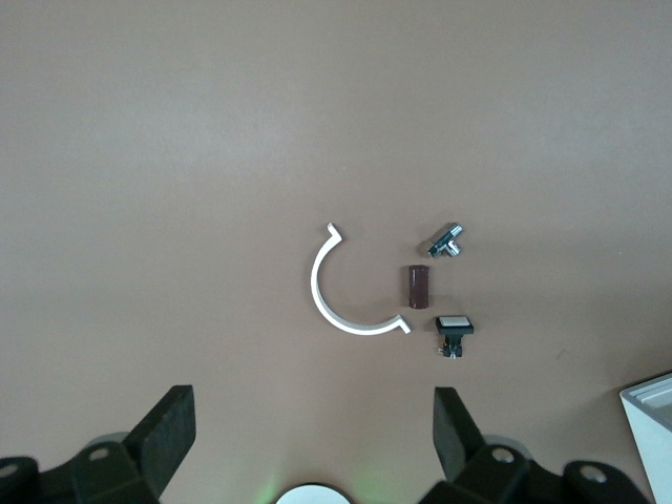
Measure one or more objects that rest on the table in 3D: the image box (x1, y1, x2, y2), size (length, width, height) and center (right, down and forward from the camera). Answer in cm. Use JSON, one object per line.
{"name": "white curved plastic part", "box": [311, 223, 411, 336], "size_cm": [19.4, 9.3, 2.4], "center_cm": [1.7, 6.2, 61.0]}
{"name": "black plastic part", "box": [435, 316, 475, 358], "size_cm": [6.6, 5.3, 3.1], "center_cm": [17.4, 12.6, 61.2]}

